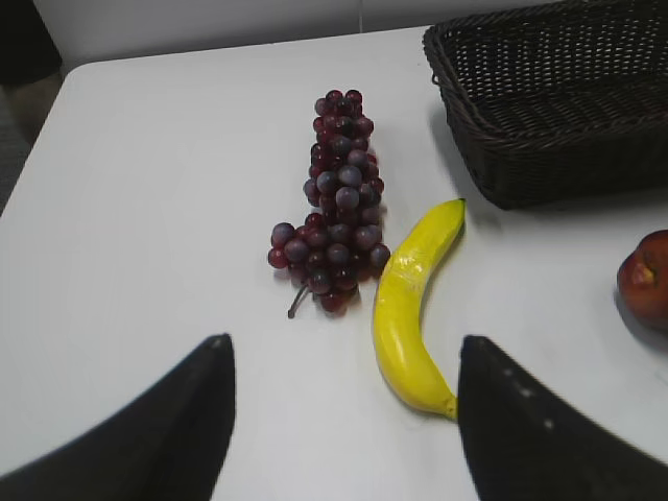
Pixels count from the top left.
Input: If the arm picks up the banana at pixel [409, 314] and sets it down on the apple at pixel [647, 276], is its sideways motion in the image rightward?
[1] yes [2] no
Output: 1
Input: After mirroring the image left-to-right, on which side of the gripper, right or left, would the banana at pixel [409, 314] sit?
[1] left [2] right
Output: 1
Input: If the wrist rolled 180 degrees so the camera is upside down, would the grape at pixel [336, 209] show up to the right or left of the apple at pixel [647, 276]?
[1] right [2] left
Output: 1
